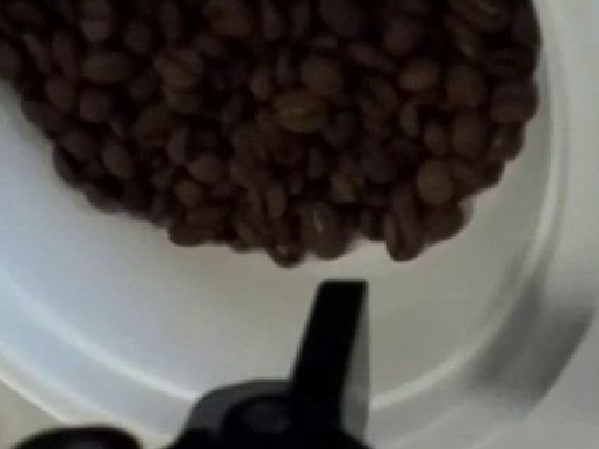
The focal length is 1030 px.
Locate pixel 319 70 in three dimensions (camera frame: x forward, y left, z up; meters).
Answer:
(0.203, -0.004, 0.030)

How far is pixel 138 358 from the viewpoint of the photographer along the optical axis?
224mm

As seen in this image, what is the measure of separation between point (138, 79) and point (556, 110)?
4.26 inches

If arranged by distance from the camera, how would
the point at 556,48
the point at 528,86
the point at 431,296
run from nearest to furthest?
the point at 556,48 < the point at 528,86 < the point at 431,296

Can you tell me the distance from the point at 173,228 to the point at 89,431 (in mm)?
123

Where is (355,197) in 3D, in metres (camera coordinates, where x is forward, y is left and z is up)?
(0.215, -0.012, 0.006)

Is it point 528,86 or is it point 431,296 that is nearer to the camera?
point 528,86

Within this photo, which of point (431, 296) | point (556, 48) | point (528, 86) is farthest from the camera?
point (431, 296)

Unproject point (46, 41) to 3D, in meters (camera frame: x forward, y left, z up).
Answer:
(0.214, 0.050, 0.037)

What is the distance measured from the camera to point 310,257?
233 millimetres

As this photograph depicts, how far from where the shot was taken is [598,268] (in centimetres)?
14.1

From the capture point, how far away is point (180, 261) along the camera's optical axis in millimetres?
245

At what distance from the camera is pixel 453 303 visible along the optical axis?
206 millimetres

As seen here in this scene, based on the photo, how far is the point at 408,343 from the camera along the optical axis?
0.678 feet

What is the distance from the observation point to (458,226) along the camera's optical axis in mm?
208

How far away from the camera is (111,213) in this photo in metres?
0.24

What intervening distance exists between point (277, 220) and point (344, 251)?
0.053ft

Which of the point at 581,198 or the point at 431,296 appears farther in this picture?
the point at 431,296

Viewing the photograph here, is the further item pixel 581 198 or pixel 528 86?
pixel 528 86

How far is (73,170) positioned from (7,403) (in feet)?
0.39

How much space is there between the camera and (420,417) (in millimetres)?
179
